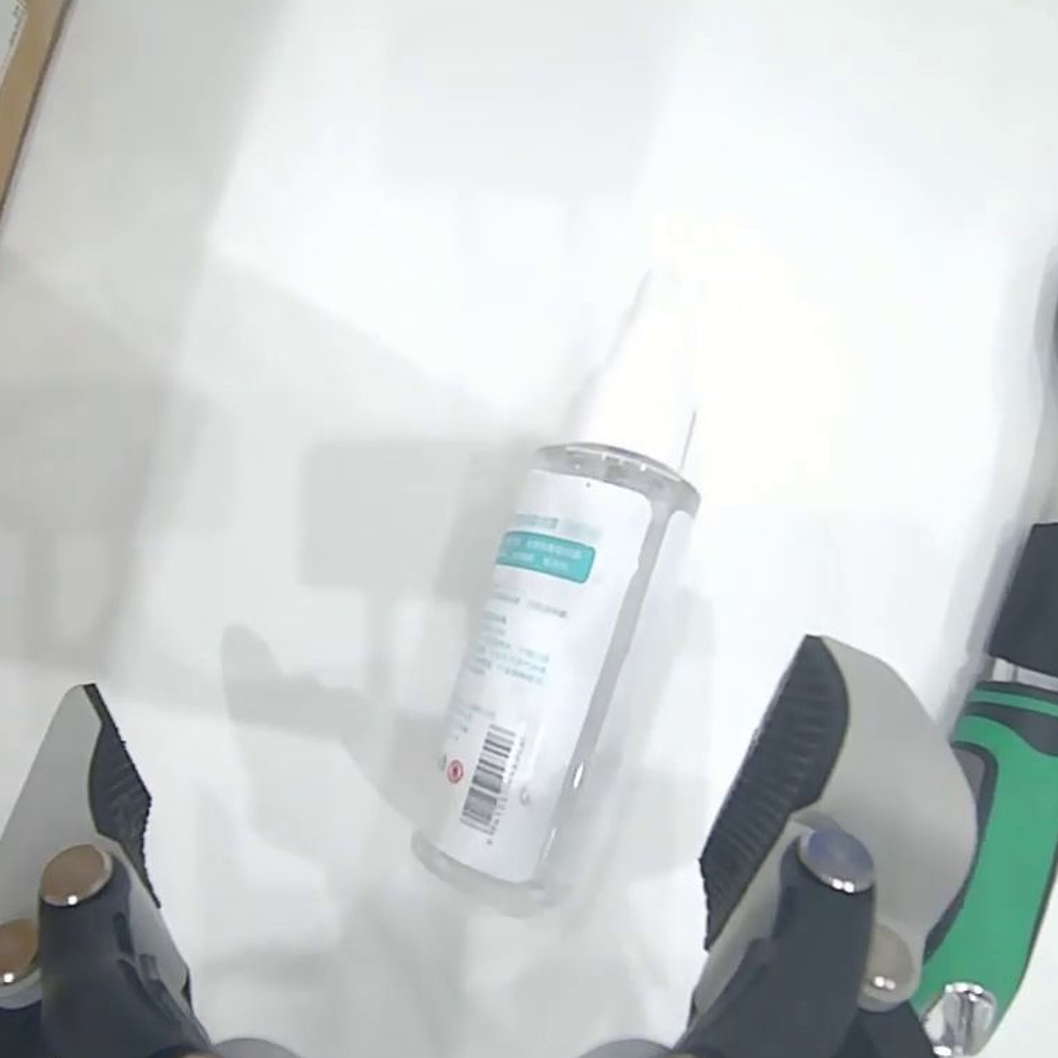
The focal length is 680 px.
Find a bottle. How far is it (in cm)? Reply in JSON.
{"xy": [607, 500], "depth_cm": 14.0}
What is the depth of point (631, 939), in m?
0.177
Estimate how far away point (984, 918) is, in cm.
14.4
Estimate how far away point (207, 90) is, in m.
0.184
